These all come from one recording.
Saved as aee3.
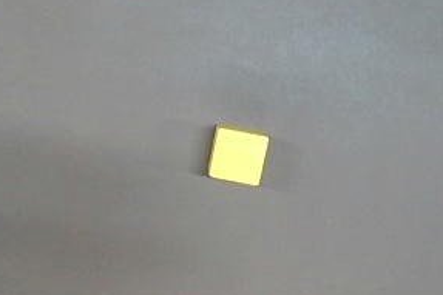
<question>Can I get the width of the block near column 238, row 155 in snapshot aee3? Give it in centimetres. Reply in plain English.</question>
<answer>It measures about 5.4 cm.</answer>
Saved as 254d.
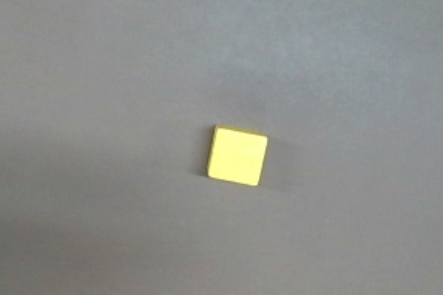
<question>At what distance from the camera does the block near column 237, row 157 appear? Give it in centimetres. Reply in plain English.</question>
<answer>I'd say 58.0 cm.</answer>
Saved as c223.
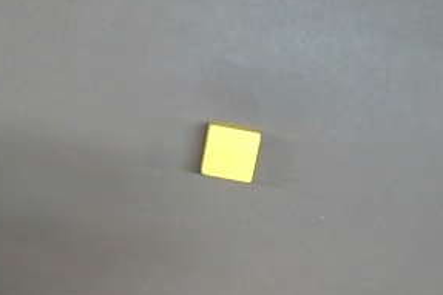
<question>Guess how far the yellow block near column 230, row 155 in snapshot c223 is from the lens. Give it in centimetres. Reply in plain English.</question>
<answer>Roughly 57.5 cm from the viewpoint.</answer>
